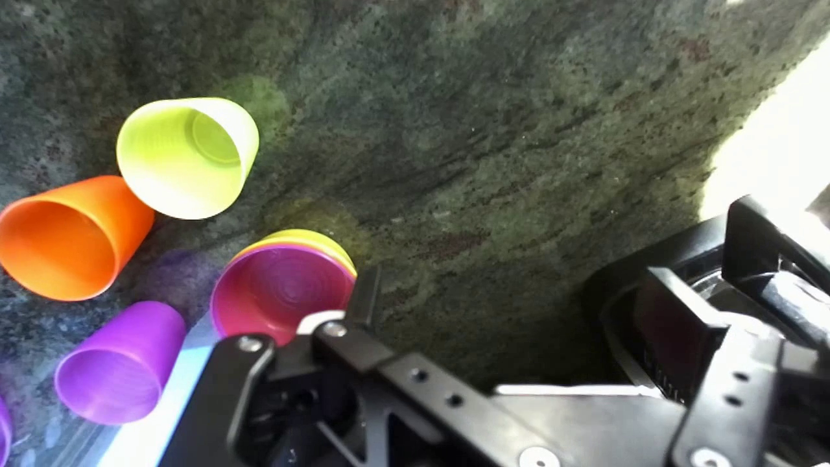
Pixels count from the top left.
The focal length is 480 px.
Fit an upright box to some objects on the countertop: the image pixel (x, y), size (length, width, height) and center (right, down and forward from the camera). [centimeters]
1. lime green cup: [192, 158], [7.5, 7.4, 8.2], [-15.1, -6.3, 33.9] cm
2. purple cup: [118, 374], [7.5, 7.2, 8.5], [-23.9, 10.2, 40.5] cm

